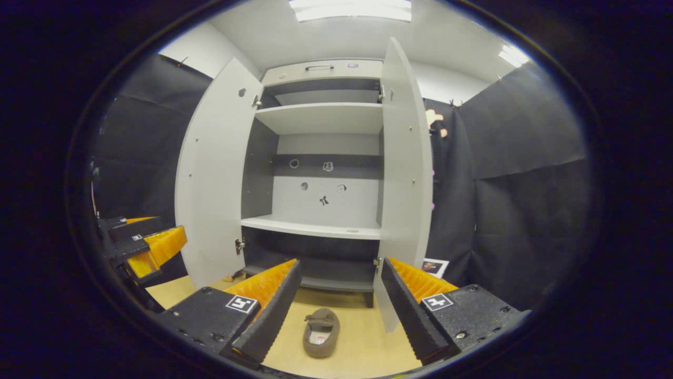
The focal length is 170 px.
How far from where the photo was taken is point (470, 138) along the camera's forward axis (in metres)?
0.856

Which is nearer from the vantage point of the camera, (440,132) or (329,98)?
(329,98)

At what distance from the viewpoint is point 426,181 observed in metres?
0.199

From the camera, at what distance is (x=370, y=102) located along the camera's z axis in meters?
0.641

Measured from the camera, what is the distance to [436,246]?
2.995ft

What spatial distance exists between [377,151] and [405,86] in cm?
48.5

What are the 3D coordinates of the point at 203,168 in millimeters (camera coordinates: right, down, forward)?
(-338, -70, 324)

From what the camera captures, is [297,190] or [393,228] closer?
[393,228]

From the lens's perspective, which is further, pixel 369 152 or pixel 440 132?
pixel 440 132

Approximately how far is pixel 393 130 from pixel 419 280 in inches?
14.54

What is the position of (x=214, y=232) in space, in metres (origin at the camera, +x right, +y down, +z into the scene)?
(-0.346, 0.126, 0.369)

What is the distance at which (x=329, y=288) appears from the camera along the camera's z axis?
0.423 m

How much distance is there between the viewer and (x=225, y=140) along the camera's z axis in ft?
1.278

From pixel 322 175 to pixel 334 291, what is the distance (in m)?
0.579

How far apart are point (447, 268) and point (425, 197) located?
3.673ft

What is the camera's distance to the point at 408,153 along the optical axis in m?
0.262

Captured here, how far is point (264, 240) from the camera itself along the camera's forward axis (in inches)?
25.97
